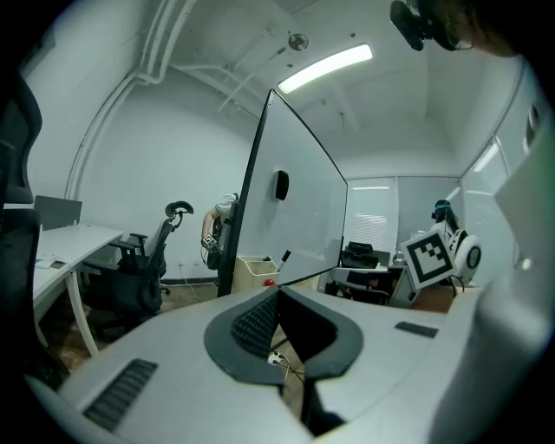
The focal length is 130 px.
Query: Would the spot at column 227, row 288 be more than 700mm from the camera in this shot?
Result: No.
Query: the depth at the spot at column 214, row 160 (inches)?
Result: 77.9
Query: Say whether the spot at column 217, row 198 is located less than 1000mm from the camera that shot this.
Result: No.
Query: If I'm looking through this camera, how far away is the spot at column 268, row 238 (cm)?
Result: 50.6
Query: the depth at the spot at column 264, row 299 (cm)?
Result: 8.3
